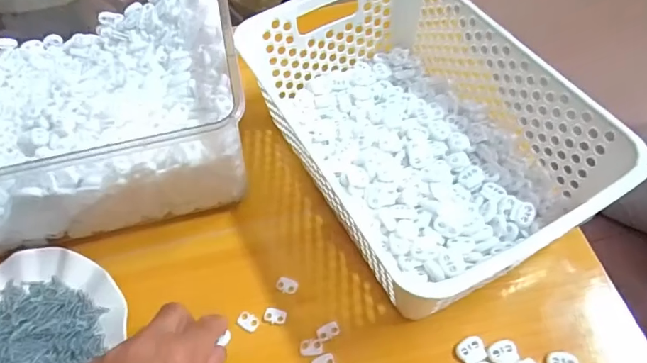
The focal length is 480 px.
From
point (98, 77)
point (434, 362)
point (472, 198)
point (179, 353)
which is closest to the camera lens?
point (179, 353)

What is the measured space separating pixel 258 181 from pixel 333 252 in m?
0.111

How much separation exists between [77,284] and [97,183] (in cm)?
10.2

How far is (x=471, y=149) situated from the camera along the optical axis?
0.445 metres

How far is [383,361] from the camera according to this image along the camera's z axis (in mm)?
376

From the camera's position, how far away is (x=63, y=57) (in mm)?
549

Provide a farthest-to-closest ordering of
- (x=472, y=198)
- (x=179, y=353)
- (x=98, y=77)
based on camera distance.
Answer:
(x=98, y=77) → (x=472, y=198) → (x=179, y=353)

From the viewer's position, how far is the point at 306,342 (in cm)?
38.9

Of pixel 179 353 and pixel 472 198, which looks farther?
pixel 472 198

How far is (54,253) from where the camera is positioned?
42.7cm

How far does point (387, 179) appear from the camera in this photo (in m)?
0.429

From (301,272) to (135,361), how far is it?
0.161 meters

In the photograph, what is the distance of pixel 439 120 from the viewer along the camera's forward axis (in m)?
0.461

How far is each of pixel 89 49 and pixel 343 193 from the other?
0.349 meters

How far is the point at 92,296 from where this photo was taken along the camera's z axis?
41.2 cm

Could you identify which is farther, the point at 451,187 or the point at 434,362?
the point at 451,187

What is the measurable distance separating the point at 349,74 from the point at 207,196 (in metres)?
0.206

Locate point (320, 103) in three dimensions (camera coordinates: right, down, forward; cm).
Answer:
(-0.3, -8.3, 50.7)

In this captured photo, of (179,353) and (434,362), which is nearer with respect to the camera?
(179,353)

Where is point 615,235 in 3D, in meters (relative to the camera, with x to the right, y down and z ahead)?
(0.616, 0.113, 1.006)

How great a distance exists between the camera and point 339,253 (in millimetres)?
429

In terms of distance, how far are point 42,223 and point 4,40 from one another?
0.823 feet

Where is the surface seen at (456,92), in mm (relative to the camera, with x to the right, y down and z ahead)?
(136, -91, 486)
